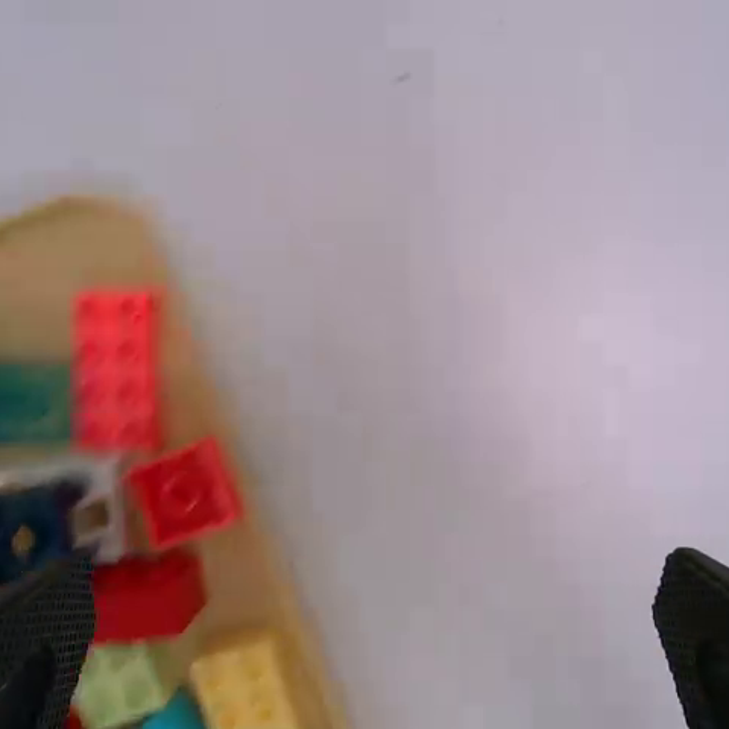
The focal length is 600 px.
Query: Is the 6 centimetres finger gap wide enough to fit the red block near 117,368?
Result: yep
Query: With the yellow block near 243,687 as the reference, is the red block near 117,368 to its left or right in the image?
Result: left
Query: To get to the red block near 117,368, does the yellow block near 243,687 need to travel up or down in the frame?
Result: up
